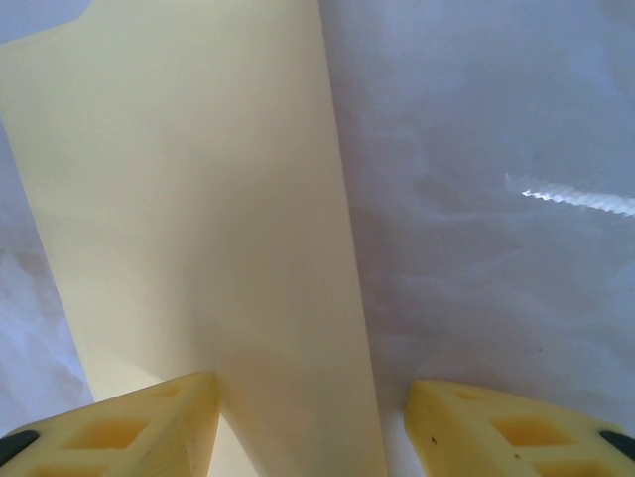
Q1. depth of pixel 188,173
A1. Seen from the camera, pixel 188,173 lies at a depth of 0.080 m.

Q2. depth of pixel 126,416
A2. Seen from the camera, pixel 126,416 lies at a depth of 0.070 m.

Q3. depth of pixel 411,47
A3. Seen from the camera, pixel 411,47 lies at a depth of 0.067 m.

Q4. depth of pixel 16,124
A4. Seen from the camera, pixel 16,124 lies at a depth of 0.087 m.

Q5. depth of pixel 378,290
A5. Seen from the camera, pixel 378,290 lies at a depth of 0.079 m.

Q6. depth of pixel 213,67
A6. Seen from the camera, pixel 213,67 lies at a depth of 0.072 m.

